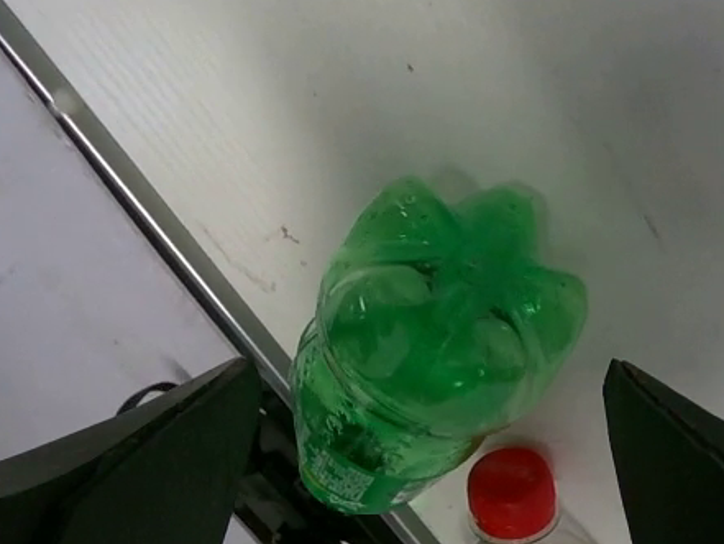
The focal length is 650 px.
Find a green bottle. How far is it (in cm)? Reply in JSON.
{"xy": [442, 331], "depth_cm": 13.5}
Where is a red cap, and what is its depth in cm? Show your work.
Location: (511, 480)
Edge pixels: (512, 447), (512, 539)
Span in pixels = 539 - 447 = 92 px
Actual span ≈ 3.1 cm
Distance = focal length · actual span / span in pixels = 650 · 3.1 / 92 = 21.9 cm
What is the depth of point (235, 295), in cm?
25.2
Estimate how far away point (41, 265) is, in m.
0.291
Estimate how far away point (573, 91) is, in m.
0.153
